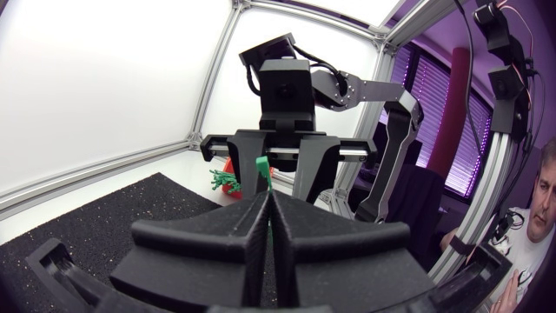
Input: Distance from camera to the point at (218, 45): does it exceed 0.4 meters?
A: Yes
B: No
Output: A
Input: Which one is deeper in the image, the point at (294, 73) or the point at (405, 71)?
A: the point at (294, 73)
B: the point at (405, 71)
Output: B
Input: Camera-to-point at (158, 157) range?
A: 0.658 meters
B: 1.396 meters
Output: A
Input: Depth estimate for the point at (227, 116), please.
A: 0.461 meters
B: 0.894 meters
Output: B
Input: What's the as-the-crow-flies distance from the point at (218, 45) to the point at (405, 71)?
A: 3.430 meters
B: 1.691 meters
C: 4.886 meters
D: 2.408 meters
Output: D
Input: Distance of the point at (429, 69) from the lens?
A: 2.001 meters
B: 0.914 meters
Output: A
